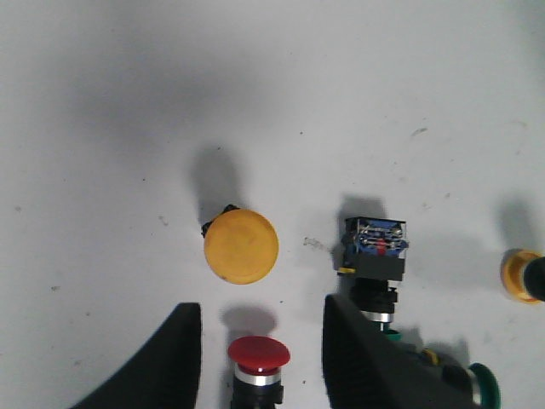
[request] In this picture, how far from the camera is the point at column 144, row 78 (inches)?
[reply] 10.9 in
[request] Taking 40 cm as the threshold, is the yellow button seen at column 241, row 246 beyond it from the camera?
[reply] nope
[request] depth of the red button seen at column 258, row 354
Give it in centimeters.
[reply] 25.7 cm
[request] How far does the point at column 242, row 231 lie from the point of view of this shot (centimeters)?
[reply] 21.5 cm
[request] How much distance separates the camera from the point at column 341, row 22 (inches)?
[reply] 12.4 in
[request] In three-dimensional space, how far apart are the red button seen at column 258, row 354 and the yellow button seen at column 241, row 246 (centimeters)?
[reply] 8.6 cm
